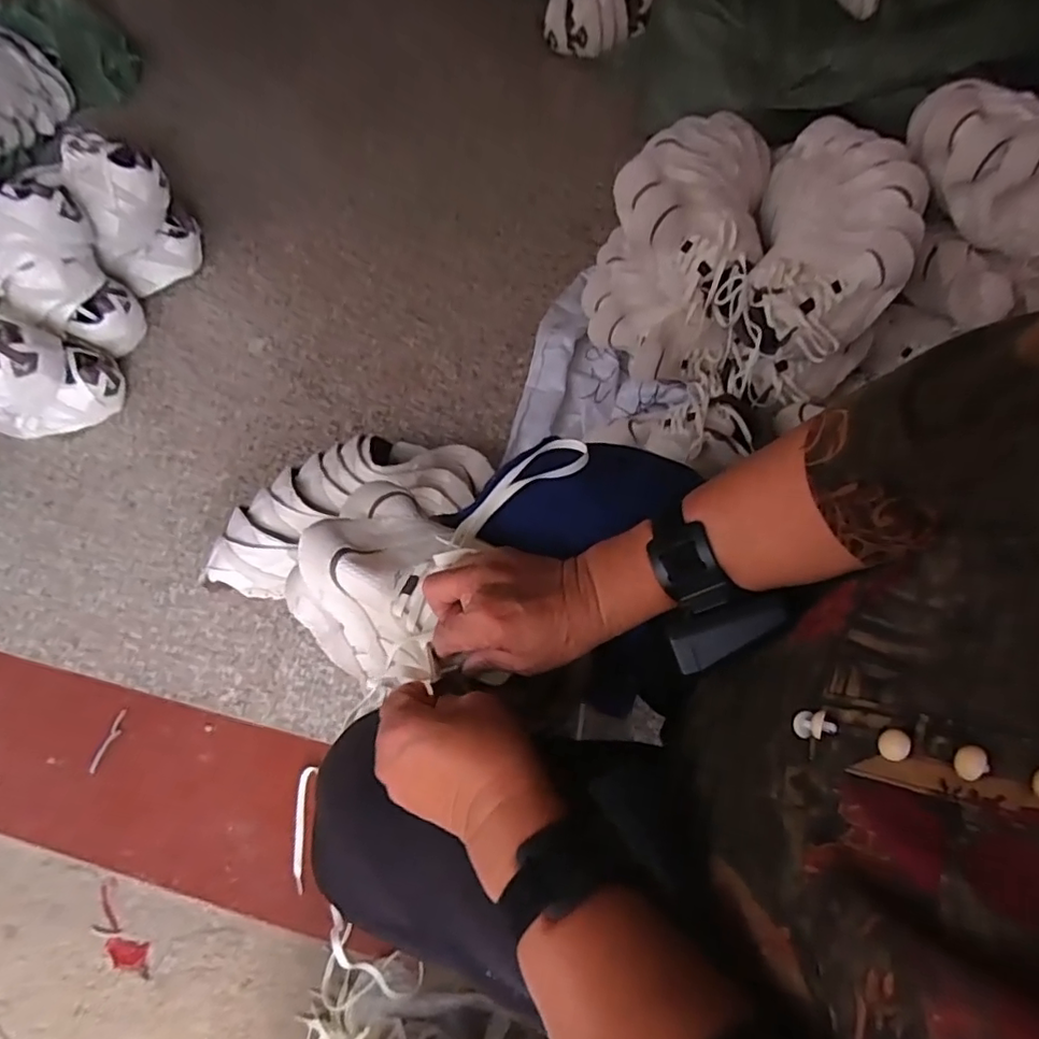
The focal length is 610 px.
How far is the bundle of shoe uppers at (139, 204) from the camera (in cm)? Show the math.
Edge pixels: (75, 129), (157, 294)
Actual span ~ 33.4 cm
Apparent span = sqrt((157 - 75)**2 + (294 - 129)**2) = 184 px
Distance from the camera = focal length * actual span / apparent span = 610 * 33.4 / 184 = 110.7 cm
